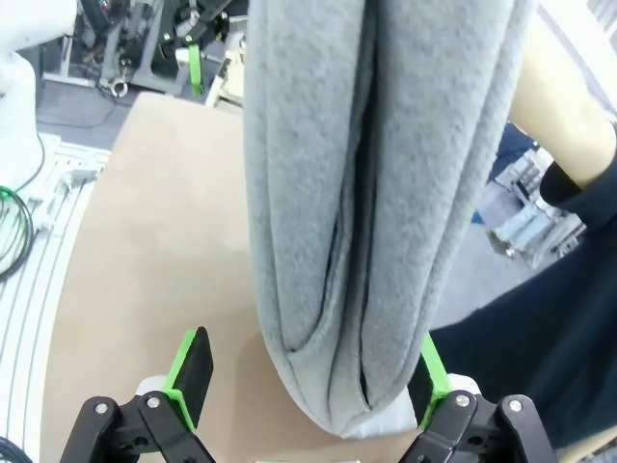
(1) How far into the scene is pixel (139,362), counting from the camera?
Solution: About 37.1 cm.
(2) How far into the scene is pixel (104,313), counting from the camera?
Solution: About 38.5 cm.
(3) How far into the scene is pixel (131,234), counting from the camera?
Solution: About 47.6 cm.
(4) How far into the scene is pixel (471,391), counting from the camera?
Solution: About 9.1 cm.
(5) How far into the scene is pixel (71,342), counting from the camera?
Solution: About 34.0 cm.
